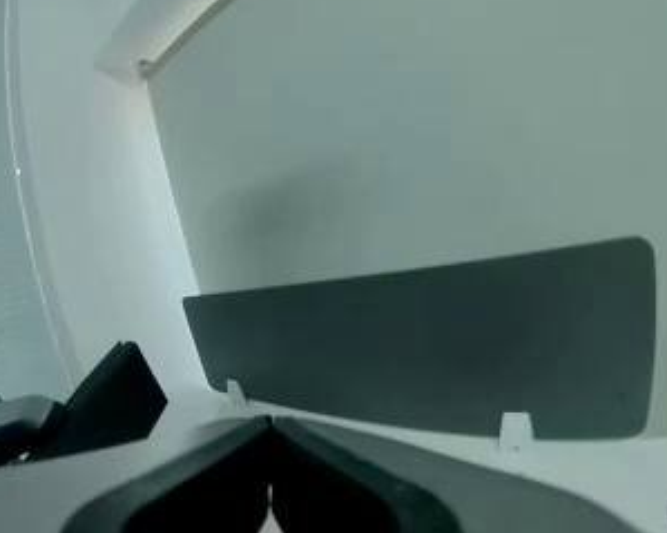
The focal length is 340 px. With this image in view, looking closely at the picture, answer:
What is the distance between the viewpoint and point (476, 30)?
455 mm

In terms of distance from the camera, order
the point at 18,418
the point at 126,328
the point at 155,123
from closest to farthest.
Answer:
the point at 18,418 < the point at 126,328 < the point at 155,123

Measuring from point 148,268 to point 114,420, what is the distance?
826 mm

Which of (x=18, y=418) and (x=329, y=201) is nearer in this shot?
(x=18, y=418)

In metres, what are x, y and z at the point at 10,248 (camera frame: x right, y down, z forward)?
(-0.816, -0.036, 0.622)

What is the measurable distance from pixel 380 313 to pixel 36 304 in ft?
2.775

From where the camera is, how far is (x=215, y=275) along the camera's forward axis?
900 millimetres

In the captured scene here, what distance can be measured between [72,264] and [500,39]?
1056 mm

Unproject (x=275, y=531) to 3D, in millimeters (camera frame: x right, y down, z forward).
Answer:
(-58, 321, 347)

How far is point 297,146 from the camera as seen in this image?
2.204 ft

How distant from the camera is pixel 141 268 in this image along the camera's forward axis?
880mm

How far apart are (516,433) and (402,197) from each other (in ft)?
1.306

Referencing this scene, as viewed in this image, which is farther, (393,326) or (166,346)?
(166,346)

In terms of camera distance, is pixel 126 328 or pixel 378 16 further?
pixel 126 328

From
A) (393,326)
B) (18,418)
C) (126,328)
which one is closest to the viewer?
(18,418)

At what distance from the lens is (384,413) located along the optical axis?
0.502 m

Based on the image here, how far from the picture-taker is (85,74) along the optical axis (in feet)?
2.535

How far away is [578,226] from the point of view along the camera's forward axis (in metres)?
0.452

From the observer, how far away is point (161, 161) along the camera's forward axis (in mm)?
950

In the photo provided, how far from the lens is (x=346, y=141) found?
2.015ft

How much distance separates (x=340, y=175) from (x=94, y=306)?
727 mm

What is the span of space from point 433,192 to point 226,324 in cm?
45.8

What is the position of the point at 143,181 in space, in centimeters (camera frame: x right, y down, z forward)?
(-57.6, -26.0, 90.7)
